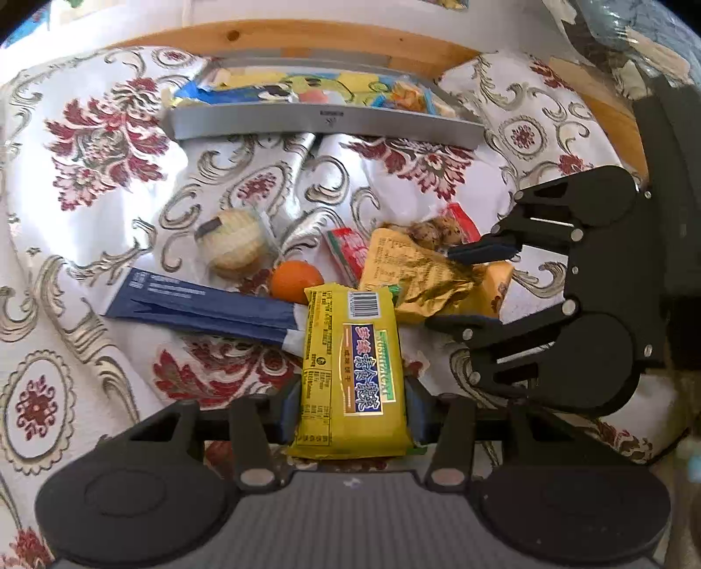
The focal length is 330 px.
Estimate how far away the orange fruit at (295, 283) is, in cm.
22.3
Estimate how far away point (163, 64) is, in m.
0.273
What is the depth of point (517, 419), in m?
0.080
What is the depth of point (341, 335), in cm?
16.0
